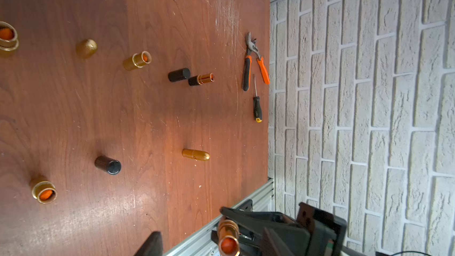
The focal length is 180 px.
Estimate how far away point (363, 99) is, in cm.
59.7
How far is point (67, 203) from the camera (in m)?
0.252
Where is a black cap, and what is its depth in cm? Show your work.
Pixel: (183, 74)
Edges: (168, 77), (190, 72)
Span in pixels = √((190 − 168)² + (77 − 72)²) = 23 px
Real span ≈ 4.7 cm
Depth = focal length × real span / span in pixels = 180 × 4.7 / 23 = 36.8 cm
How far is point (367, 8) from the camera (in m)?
0.580
